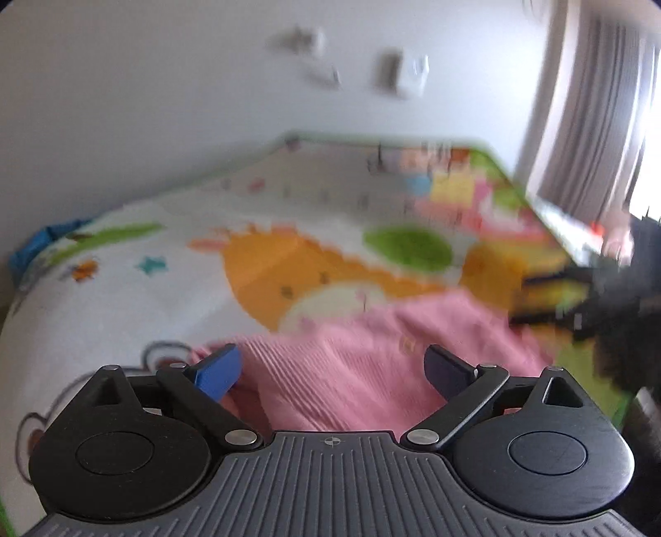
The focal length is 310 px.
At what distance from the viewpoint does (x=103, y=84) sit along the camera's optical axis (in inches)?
20.66

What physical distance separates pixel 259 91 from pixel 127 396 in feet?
2.73

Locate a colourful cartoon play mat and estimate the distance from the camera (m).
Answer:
[124,256], 0.322 m

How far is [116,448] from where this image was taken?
4.6 centimetres

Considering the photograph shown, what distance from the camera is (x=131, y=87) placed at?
1.856 ft

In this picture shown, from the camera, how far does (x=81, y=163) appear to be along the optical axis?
608 millimetres

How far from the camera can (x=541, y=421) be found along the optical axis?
0.182ft

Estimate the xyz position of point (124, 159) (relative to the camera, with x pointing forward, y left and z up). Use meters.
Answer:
(0.660, 0.569, 0.304)

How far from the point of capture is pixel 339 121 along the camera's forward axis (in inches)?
32.41

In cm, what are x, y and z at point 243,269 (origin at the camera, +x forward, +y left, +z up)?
(31.3, 9.3, 0.1)

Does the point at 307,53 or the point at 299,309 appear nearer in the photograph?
the point at 299,309

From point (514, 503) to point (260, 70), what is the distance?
34.98 inches

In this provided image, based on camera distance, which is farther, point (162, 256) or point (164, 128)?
point (164, 128)

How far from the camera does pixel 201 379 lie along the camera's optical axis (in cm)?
9.6

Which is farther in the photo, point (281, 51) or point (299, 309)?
point (281, 51)

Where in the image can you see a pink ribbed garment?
(363, 351)

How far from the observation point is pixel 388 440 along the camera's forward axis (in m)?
0.06

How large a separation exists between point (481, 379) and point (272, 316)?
208 mm

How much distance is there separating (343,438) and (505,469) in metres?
0.04
